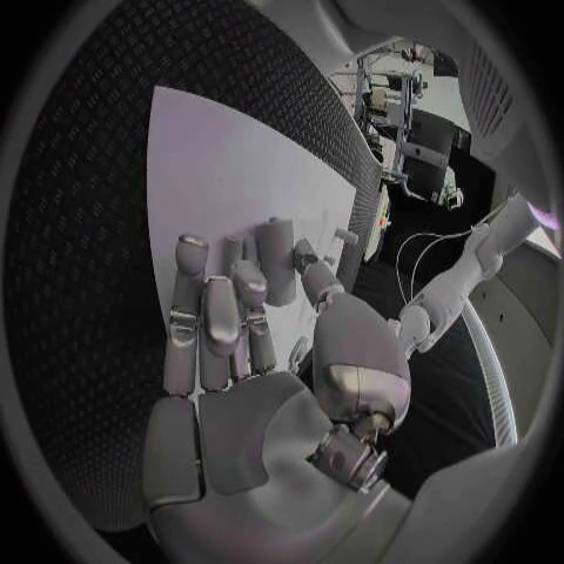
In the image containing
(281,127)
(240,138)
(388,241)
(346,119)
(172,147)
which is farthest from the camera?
(388,241)

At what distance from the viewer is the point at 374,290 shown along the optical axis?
1546 mm

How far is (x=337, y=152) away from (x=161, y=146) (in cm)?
25.2

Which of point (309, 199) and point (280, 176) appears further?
point (309, 199)

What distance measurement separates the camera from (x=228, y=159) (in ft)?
0.324

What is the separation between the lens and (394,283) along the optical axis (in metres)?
1.671

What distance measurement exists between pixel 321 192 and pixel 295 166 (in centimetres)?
7.0

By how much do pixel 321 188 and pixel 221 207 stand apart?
0.154 metres

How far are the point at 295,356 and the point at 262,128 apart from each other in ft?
1.055

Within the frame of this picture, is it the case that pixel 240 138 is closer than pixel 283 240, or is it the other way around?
pixel 240 138

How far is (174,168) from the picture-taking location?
74 mm

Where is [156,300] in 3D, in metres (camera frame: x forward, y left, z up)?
(0.096, 0.089, -0.011)

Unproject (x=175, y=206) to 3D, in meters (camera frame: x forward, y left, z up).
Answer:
(0.083, 0.065, 0.038)

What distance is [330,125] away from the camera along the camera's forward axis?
177 mm

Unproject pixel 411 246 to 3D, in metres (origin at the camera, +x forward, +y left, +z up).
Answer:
(1.737, -1.900, 0.397)

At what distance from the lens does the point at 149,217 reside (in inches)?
2.87

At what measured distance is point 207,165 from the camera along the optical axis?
0.292 feet

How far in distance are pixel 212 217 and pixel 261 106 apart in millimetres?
86

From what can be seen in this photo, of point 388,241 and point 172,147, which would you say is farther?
point 388,241

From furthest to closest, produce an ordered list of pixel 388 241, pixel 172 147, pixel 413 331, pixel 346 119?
pixel 388 241 > pixel 413 331 > pixel 346 119 > pixel 172 147

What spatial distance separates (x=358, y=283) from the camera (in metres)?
1.617

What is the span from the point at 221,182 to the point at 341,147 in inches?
9.06

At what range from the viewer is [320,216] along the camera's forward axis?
22.5 cm
